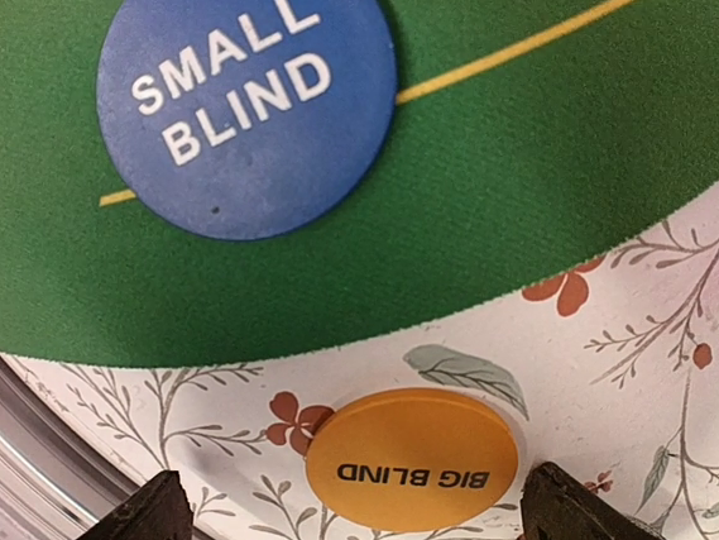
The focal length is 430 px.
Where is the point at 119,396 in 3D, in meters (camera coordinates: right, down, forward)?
(-0.059, 0.031, 0.091)

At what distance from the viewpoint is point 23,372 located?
3.65 inches

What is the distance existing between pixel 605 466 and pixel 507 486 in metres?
0.028

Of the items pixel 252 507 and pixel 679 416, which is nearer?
pixel 679 416

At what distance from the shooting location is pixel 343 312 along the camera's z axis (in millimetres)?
74

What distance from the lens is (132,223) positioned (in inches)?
2.75

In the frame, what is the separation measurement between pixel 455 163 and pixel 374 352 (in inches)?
1.49

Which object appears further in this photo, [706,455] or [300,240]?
[706,455]

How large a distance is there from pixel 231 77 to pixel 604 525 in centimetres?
9.8

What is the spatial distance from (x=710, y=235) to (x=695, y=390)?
4.1 centimetres

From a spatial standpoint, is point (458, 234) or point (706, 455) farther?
point (706, 455)

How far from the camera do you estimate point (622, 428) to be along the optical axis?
0.085m

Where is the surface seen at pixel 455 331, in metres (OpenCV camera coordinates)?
(0.018, 0.011, 0.077)

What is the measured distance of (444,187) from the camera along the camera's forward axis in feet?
0.211

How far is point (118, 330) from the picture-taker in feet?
0.261

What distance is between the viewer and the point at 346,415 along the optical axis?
0.083 metres

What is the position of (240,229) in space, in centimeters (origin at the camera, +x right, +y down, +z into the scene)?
(-1.8, -0.6, 6.5)

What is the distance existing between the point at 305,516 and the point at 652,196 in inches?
4.38

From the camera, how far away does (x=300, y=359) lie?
82 mm

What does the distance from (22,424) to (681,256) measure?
0.196 meters

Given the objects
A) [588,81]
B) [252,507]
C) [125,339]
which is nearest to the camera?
[588,81]

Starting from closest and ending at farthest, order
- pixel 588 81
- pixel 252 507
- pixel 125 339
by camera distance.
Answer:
pixel 588 81 → pixel 125 339 → pixel 252 507

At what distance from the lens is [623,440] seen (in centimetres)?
8.7
